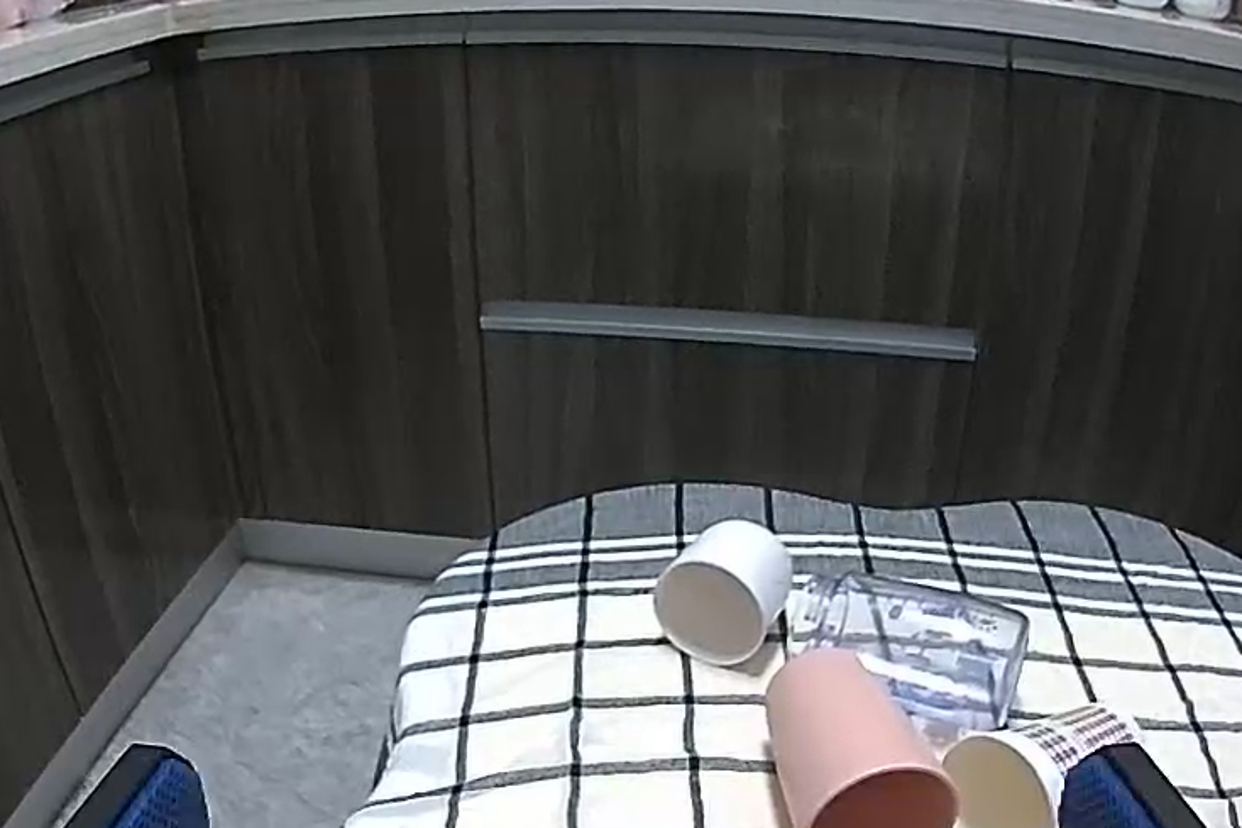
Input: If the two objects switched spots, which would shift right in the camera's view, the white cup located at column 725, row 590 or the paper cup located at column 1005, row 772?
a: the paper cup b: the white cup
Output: b: the white cup
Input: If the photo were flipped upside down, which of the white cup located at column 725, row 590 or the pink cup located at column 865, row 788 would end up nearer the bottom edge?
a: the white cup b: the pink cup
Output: a: the white cup
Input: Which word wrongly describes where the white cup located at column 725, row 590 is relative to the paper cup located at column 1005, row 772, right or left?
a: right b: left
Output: a: right
